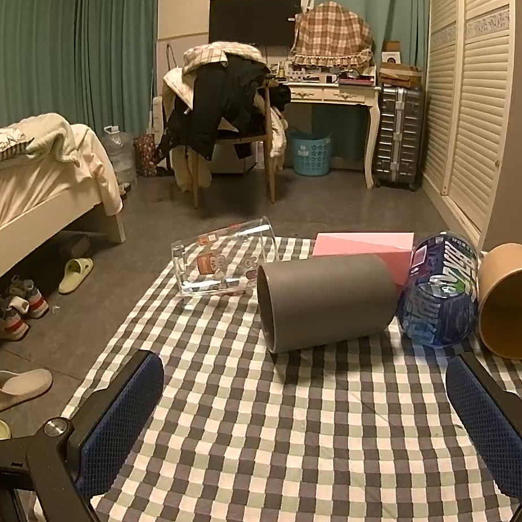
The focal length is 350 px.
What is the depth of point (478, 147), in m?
1.438
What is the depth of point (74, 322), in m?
0.999
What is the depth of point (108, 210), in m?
1.379
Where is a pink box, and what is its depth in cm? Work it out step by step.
Position in the image: (393, 245)
Edges: (317, 235), (410, 261)
Apparent size = sqrt((410 - 317)**2 + (261 - 235)**2) = 97 px
True size ~ 9.6 cm
Depth = focal length * true size / apparent size = 350 * 9.6 / 97 = 34.6 cm
